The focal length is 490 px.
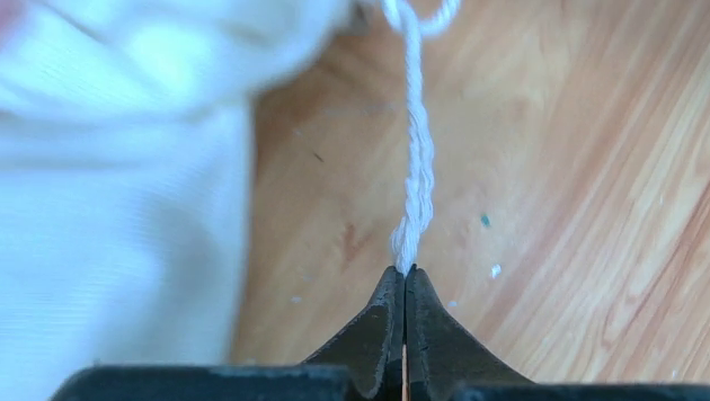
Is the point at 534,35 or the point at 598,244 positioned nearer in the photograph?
the point at 598,244

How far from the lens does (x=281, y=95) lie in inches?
9.99

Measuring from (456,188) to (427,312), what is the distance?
14.1 centimetres

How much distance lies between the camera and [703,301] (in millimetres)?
216

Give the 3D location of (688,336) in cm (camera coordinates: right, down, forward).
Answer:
(16.0, 6.5, 21.3)

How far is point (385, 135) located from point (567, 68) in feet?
0.330

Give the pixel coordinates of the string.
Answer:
(416,171)

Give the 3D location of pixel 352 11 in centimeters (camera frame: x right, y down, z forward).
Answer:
(-0.1, -9.8, 25.9)

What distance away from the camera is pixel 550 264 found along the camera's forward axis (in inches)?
8.89

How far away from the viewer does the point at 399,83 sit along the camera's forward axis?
0.818ft

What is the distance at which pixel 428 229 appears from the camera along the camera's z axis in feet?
0.773

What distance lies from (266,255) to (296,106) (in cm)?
7.6

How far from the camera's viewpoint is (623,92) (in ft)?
0.780

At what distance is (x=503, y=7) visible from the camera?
0.252 m

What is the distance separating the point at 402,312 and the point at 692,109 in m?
0.219

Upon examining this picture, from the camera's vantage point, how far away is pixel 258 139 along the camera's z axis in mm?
250

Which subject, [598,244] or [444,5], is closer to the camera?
[598,244]
